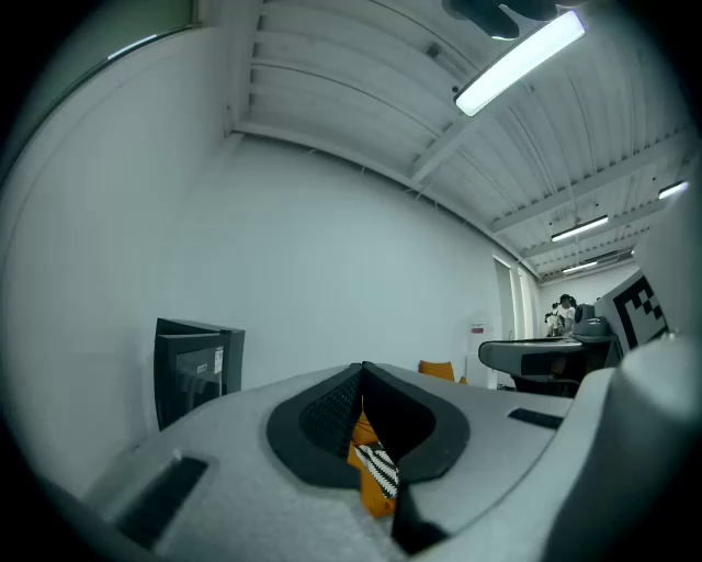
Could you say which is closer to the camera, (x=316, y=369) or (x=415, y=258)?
(x=316, y=369)

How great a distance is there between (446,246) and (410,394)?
2279mm

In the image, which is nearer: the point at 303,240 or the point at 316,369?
the point at 316,369

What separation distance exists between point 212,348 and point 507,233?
4.113 meters

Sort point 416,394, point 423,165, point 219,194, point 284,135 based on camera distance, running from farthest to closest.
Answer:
point 423,165 > point 284,135 > point 219,194 > point 416,394

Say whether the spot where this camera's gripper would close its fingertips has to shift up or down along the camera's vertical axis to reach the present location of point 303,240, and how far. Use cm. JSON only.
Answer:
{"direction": "up", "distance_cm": 36.7}

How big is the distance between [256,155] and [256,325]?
150.5cm

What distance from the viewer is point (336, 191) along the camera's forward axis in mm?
1449

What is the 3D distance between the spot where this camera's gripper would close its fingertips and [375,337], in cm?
125.5

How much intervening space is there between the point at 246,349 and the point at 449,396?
1186 millimetres

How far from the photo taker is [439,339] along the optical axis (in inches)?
61.70

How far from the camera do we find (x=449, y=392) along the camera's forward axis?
6.4 centimetres

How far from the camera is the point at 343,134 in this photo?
1.334 m

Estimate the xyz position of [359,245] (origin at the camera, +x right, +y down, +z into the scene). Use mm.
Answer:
(32, -318, 1419)

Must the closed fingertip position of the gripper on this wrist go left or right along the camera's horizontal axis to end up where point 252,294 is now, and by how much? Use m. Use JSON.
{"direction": "left", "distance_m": 0.688}

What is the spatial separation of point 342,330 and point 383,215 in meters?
1.187

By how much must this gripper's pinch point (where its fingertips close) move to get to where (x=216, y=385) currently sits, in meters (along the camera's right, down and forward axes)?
(-0.534, 0.341, 0.348)

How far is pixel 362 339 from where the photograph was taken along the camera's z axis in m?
1.243

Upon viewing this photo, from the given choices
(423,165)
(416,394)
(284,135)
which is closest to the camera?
(416,394)

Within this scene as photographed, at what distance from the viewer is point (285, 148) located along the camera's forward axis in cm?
132.8

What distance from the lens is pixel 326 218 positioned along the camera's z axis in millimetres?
1342

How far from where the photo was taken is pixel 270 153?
4.106 feet

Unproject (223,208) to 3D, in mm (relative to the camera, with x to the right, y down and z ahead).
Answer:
(-1003, -561, 1002)

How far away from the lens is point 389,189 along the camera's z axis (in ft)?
5.803

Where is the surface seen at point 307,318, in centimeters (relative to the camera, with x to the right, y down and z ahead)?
(-33.2, 25.7, 111.3)

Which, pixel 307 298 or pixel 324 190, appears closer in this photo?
pixel 307 298

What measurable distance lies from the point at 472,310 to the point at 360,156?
2.269 meters
